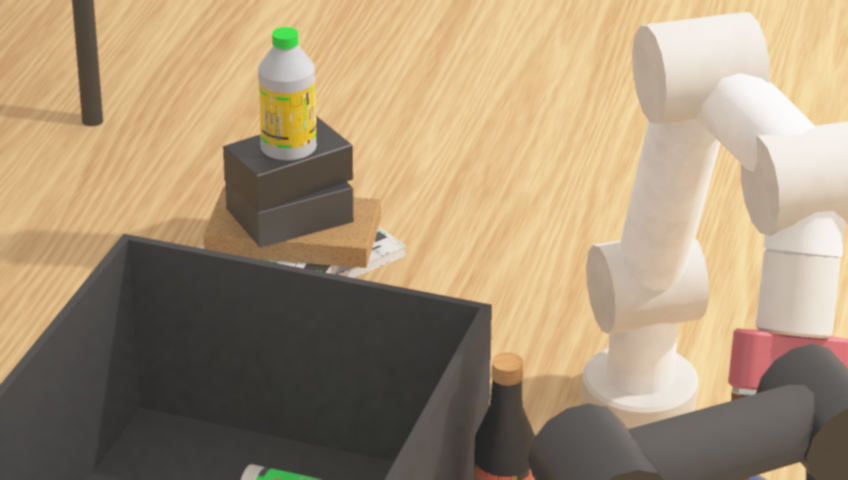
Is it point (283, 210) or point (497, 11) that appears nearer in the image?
point (283, 210)

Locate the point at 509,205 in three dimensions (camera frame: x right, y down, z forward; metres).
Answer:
(0.105, -0.042, 2.938)

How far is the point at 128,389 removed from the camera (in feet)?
8.340

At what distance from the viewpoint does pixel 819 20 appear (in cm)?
335.2

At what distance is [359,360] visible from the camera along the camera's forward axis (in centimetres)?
245.1

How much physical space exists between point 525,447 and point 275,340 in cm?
32.0

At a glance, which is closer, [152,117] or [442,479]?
[442,479]

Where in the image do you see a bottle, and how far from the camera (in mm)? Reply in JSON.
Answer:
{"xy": [504, 426], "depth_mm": 2289}

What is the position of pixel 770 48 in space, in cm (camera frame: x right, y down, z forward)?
(47.6, -26.3, 328.2)

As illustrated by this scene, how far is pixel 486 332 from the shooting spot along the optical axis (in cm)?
236.9

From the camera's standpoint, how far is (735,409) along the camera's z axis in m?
1.815

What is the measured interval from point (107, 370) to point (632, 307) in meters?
0.548

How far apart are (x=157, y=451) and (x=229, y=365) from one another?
0.120 meters

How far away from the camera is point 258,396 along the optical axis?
8.271ft

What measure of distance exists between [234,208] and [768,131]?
2.597 ft

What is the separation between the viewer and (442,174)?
299.9 cm

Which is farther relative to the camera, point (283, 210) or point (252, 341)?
point (283, 210)

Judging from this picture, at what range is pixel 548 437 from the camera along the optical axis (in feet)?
5.766
